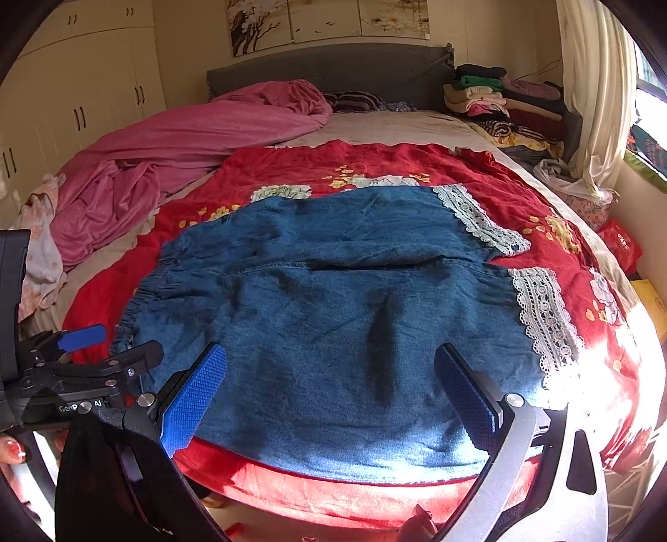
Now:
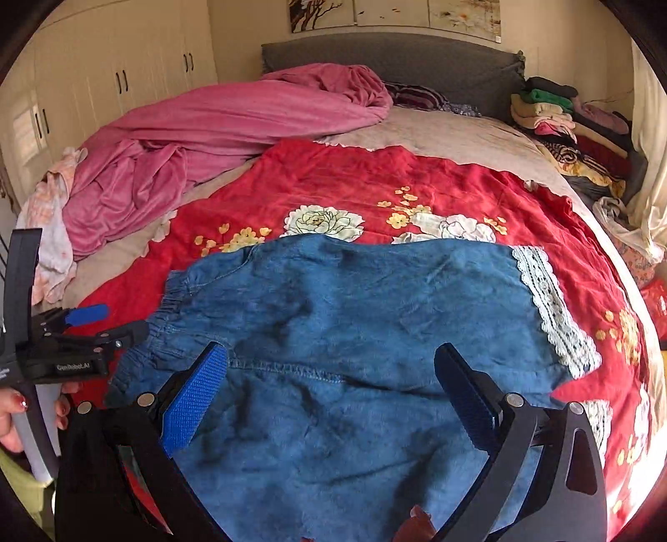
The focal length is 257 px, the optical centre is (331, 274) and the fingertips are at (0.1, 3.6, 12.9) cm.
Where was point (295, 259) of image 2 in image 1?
[262, 211]
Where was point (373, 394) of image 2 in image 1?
[331, 269]
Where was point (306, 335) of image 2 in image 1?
[277, 246]
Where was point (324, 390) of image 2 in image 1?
[295, 272]
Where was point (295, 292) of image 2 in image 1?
[266, 228]
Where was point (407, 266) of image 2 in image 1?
[346, 205]
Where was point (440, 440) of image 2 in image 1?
[390, 289]
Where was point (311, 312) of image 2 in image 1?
[279, 235]
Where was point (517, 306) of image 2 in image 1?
[441, 219]
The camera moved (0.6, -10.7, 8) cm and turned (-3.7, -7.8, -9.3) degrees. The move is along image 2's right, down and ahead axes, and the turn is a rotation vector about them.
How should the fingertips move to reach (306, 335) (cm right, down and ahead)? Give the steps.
In image 1: (277, 246)
Lens distortion: small
Without the rotation = (277, 246) rotated by (3.7, 7.8, 9.3) degrees = (319, 224)
Parallax in y = 224 - 335 = -111 px
Pixels from centre = 224 - 274 = -50 px
Depth = (focal length * move down - pixels from centre * move ahead) / parallax = (257 * (-10.7) - (-50) * 8) / (-111) = (-2749.9 - (-400)) / (-111) = -2349.9 / (-111) = 21.2 cm
Right of the camera: about -2.1 cm
Down from the camera: about 5.2 cm
Offset = (right, down, depth) - fingertips = (-2.1, 5.2, 21.2) - (0.1, 3.6, 12.9) = (-2.2, 1.6, 8.3) cm
Would closing now pinch that exact spot? no
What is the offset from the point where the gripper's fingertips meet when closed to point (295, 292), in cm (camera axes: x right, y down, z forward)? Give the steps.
In image 1: (266, 228)
Lens distortion: small
Without the rotation = (266, 228) rotated by (3.7, 7.8, 9.3) degrees = (311, 205)
Parallax in y = 205 - 292 = -87 px
Pixels from centre = 205 - 274 = -69 px
Depth = (focal length * move down - pixels from centre * move ahead) / parallax = (257 * (-10.7) - (-69) * 8) / (-87) = (-2749.9 - (-552)) / (-87) = -2197.9 / (-87) = 25.3 cm
Right of the camera = (x - centre x) * depth / focal length = (295 - 331) * 25.3 / 257 = -3.5 cm
Down from the camera = (y - centre y) * depth / focal length = (292 - 274) * 25.3 / 257 = 1.8 cm
Offset = (right, down, depth) - fingertips = (-3.5, 1.8, 25.3) - (0.1, 3.6, 12.9) = (-3.6, -1.8, 12.4) cm
Would closing now pinch that exact spot? no
